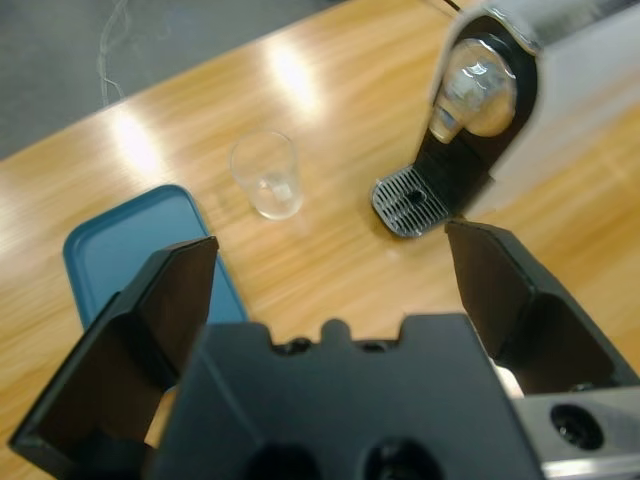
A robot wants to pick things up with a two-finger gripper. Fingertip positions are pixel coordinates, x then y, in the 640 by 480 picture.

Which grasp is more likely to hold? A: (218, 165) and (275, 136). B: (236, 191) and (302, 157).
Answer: B

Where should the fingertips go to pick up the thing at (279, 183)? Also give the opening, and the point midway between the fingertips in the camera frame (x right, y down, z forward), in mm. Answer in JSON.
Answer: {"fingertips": [[231, 184], [295, 146]], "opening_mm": 90, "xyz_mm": [-74, -112, 354]}

